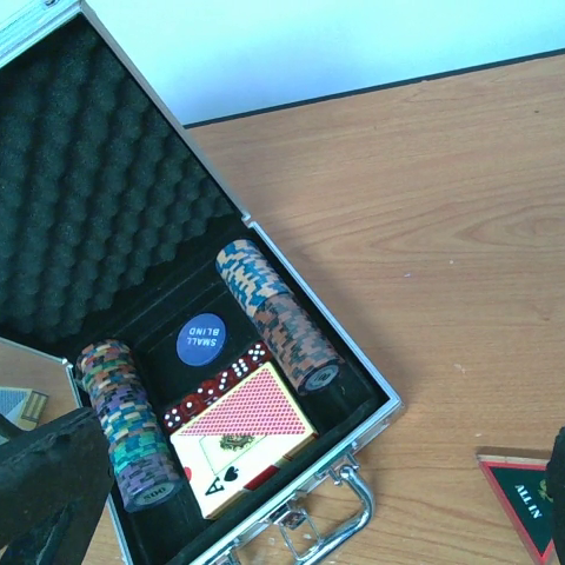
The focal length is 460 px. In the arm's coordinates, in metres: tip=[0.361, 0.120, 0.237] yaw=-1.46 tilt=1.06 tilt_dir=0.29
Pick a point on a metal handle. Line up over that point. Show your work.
Metal handle: pixel (347, 473)
Going straight down, the gripper lands at: (446, 518)
Offset right in the picture ≈ -0.055 m
Offset up in the picture ≈ 0.025 m
Picture right, in the arm's axes = (cos(yaw), sin(yaw)) = (cos(-1.46), sin(-1.46)) = (0.111, -0.994)
Picture up, in the arm's axes = (-sin(yaw), cos(yaw)) = (0.994, 0.111)
Move = offset right · picture right + offset up · picture up = -0.055 · (0.111, -0.994) + 0.025 · (0.994, 0.111) = (0.019, 0.057) m
Goal = tip + move = (0.361, 0.120) + (0.019, 0.057) = (0.380, 0.177) m
Length of the move = √(0.019² + 0.057²) = 0.060 m
Lined up to begin with (within 0.02 m)? 0.060 ≥ 0.02, so no
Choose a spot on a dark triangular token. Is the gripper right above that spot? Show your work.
Dark triangular token: pixel (516, 471)
Going straight down, the gripper lands at: (446, 518)
Offset right in the picture ≈ 0.044 m
Offset up in the picture ≈ 0.024 m
Picture right, in the arm's axes = (cos(yaw), sin(yaw)) = (cos(-1.46), sin(-1.46)) = (0.111, -0.994)
Picture up, in the arm's axes = (-sin(yaw), cos(yaw)) = (0.994, 0.111)
Move = offset right · picture right + offset up · picture up = 0.044 · (0.111, -0.994) + 0.024 · (0.994, 0.111) = (0.029, -0.041) m
Goal = tip + move = (0.361, 0.120) + (0.029, -0.041) = (0.390, 0.079) m
Length of the move = √(0.029² + (-0.041)²) = 0.050 m
Lined up (within 0.02 m)? 0.050 ≥ 0.02, so no
